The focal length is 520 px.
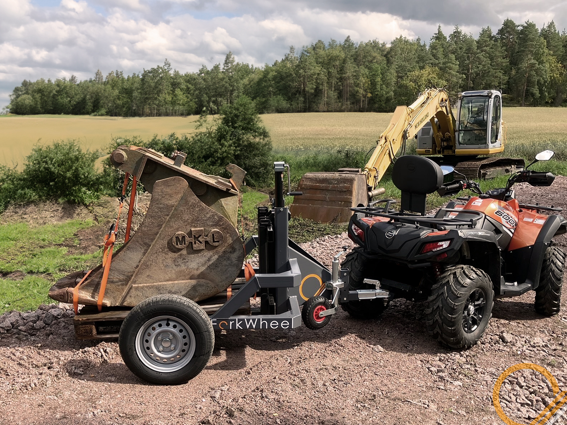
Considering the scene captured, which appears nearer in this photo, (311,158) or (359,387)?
(359,387)

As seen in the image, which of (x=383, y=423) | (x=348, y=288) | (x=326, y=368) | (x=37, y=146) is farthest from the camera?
(x=37, y=146)

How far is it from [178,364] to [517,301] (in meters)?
4.13

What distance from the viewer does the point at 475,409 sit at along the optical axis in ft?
12.1

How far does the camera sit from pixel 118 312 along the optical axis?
14.3 ft

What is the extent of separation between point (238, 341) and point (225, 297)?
22.6 inches

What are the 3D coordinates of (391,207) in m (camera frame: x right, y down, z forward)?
(1.19, -0.05, 5.72)

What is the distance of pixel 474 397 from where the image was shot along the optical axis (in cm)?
385

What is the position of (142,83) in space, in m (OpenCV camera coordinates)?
(-10.27, -9.42, 38.01)

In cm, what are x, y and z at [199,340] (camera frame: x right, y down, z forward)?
(-65, 99, 402)

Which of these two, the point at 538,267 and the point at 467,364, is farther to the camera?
the point at 538,267

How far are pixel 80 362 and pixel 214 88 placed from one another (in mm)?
25431

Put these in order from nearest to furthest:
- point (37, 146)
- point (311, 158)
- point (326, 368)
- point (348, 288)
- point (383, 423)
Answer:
point (383, 423)
point (326, 368)
point (348, 288)
point (37, 146)
point (311, 158)

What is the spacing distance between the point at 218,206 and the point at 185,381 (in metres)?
1.50

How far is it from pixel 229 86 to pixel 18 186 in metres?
15.7

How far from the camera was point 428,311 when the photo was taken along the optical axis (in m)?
4.64

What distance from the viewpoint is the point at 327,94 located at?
66693 mm

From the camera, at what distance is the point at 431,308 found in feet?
15.1

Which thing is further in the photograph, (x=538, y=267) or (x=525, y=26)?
(x=525, y=26)

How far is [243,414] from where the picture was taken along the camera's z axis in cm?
358

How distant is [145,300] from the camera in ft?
13.5

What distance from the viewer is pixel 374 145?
27132 millimetres

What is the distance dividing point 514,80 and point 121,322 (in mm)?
72950
